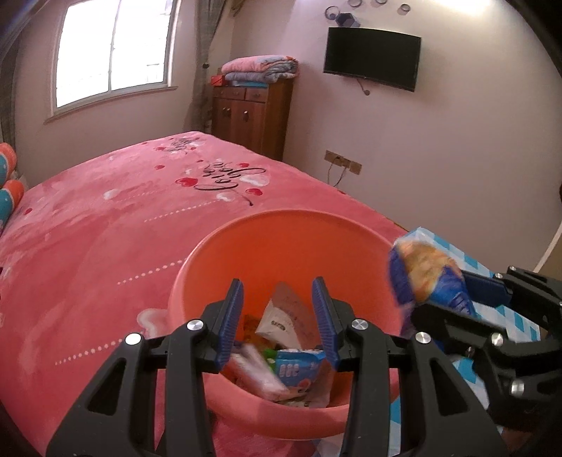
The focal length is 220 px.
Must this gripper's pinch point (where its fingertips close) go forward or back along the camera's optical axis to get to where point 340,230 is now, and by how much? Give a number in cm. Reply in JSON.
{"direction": "forward", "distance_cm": 11.4}

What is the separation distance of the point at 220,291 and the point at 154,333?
245mm

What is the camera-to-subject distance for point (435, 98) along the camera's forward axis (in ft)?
3.010

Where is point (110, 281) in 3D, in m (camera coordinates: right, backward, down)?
(-0.385, -0.375, 0.119)

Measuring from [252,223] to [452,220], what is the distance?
1.563 meters

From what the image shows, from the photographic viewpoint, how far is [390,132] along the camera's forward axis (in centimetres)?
127.2

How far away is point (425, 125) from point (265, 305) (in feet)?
4.919

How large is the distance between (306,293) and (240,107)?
6.682ft

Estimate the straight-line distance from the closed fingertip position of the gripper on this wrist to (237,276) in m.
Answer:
0.114

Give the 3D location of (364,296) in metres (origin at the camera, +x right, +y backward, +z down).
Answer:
(0.102, -0.232, 0.079)

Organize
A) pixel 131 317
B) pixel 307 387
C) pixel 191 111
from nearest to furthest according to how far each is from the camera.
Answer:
1. pixel 307 387
2. pixel 131 317
3. pixel 191 111

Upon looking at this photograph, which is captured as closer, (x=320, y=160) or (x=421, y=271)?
(x=421, y=271)

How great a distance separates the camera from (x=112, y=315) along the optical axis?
317 mm

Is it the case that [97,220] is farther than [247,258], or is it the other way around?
[97,220]

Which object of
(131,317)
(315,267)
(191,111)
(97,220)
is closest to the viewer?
(315,267)

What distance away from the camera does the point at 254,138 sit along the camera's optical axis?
72.90 inches

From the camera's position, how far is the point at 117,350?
54mm

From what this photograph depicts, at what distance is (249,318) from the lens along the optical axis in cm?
25.6

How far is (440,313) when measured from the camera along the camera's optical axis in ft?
0.240

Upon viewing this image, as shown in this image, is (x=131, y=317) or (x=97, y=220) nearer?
(x=131, y=317)

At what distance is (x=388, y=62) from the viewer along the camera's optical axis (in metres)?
0.958

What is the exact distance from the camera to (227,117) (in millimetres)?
2004

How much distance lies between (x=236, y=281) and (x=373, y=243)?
0.168m

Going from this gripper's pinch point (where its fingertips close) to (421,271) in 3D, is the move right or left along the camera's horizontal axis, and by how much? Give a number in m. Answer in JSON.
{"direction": "right", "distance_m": 0.075}

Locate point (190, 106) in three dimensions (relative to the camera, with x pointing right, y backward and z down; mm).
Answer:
(-1045, -2118, -1463)

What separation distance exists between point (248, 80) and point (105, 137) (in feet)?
5.182

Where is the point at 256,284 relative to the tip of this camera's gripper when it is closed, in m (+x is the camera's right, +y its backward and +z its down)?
(-0.026, -0.129, 0.034)
